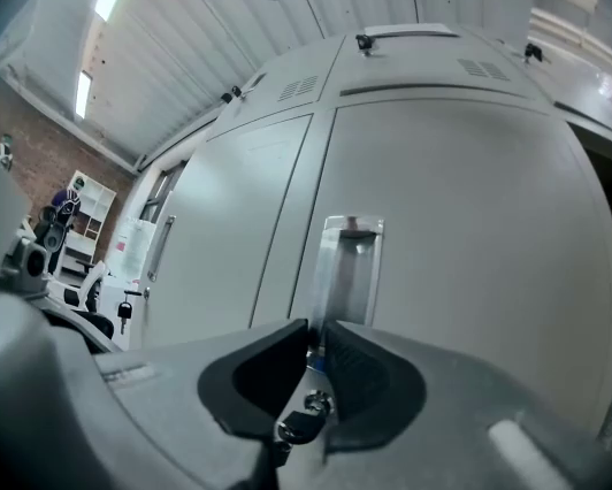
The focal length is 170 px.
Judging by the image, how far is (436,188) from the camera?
0.326 ft

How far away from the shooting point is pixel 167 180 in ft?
8.711

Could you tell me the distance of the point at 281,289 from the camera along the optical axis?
0.127 metres

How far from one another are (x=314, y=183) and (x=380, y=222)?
0.067 meters

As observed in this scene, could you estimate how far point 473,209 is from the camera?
0.084 meters

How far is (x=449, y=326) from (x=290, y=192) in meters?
0.154

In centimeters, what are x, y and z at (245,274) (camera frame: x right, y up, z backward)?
(-5.2, -2.5, -14.6)

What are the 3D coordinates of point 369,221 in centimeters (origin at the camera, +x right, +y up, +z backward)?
(4.3, 1.6, -11.2)

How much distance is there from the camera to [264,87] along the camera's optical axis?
11.78 inches

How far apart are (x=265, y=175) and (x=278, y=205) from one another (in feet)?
0.162

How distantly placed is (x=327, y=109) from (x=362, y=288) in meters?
0.204

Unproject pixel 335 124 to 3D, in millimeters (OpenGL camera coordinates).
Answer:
(30, 128, -160)

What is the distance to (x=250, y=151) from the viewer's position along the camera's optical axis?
210 mm

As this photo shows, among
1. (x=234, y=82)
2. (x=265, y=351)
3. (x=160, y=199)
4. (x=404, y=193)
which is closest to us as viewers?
(x=265, y=351)

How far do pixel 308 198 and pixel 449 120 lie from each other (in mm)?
152

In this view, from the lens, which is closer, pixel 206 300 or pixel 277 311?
pixel 277 311

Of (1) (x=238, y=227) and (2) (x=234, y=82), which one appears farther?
(2) (x=234, y=82)

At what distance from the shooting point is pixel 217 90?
1427 mm

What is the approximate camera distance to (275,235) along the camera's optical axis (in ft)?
0.474

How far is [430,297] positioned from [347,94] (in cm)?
23.7

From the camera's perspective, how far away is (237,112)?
0.298 m

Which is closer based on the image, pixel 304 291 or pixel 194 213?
pixel 304 291

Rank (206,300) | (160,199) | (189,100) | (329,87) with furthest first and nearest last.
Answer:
(160,199) → (189,100) → (329,87) → (206,300)
